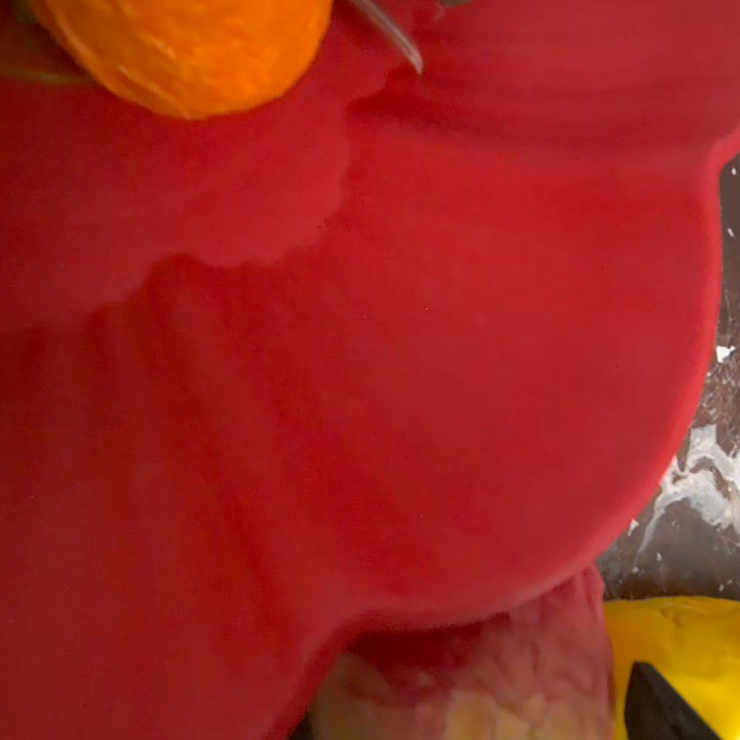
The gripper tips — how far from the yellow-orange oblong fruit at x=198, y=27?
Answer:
Something like 0.10 m.
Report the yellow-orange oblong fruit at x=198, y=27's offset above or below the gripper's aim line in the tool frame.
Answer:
It's 0.10 m up in the gripper's frame.
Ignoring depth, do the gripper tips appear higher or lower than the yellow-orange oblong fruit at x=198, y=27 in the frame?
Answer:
In the frame, the gripper tips appear lower than the yellow-orange oblong fruit at x=198, y=27.
